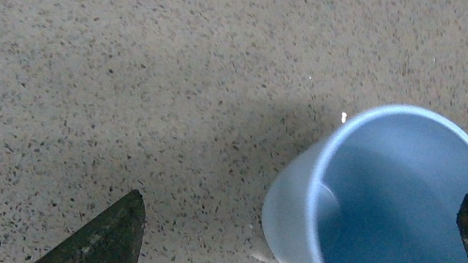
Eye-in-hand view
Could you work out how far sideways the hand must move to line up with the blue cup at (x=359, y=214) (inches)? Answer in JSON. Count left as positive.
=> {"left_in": -1.7}
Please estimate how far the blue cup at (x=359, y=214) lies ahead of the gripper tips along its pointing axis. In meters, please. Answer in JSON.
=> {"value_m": 0.079}
